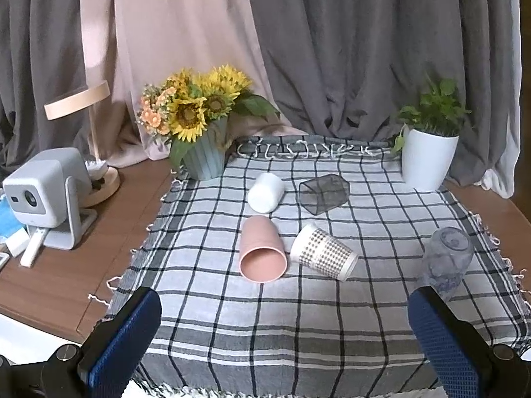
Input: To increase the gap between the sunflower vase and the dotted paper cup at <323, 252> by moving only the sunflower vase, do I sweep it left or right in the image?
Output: left
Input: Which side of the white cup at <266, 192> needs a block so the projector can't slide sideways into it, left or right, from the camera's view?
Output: left
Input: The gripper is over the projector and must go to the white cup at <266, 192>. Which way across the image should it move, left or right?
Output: right
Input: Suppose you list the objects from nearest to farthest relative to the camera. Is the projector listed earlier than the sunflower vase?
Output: yes
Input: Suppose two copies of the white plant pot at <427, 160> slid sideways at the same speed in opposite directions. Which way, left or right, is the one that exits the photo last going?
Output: left
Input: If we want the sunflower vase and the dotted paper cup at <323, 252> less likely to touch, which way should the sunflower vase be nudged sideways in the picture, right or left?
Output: left
